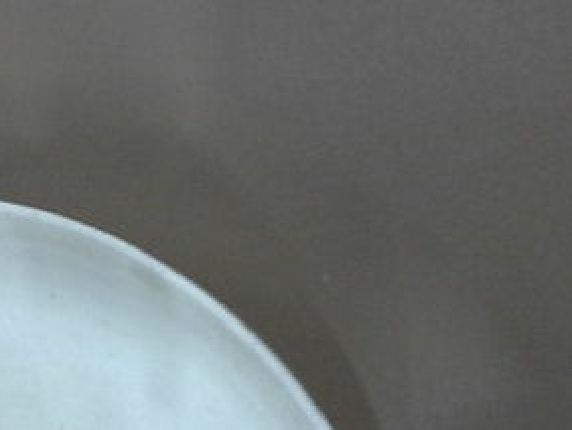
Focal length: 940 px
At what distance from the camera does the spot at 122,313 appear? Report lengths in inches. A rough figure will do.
9 in
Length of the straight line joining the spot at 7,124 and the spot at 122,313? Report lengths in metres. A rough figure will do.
0.05 m
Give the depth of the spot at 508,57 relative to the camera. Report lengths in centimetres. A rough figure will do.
20 cm
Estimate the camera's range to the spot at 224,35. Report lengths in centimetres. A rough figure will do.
21 cm
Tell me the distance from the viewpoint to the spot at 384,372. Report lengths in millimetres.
211 mm
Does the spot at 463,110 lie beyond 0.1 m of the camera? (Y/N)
Y
